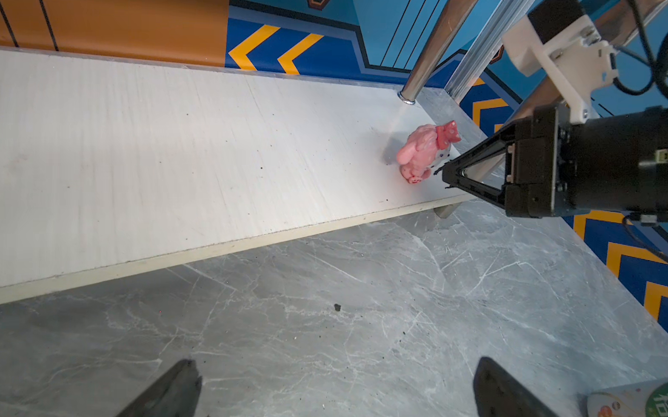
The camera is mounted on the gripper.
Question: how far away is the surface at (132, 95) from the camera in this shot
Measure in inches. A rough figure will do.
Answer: 10

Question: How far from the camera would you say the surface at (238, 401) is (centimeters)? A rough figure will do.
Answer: 21

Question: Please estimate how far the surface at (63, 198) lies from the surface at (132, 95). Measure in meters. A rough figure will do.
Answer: 0.11

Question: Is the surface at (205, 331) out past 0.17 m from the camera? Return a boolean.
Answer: true

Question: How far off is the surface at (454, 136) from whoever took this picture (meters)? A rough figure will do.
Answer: 0.29

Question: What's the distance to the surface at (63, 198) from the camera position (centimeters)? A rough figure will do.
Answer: 18

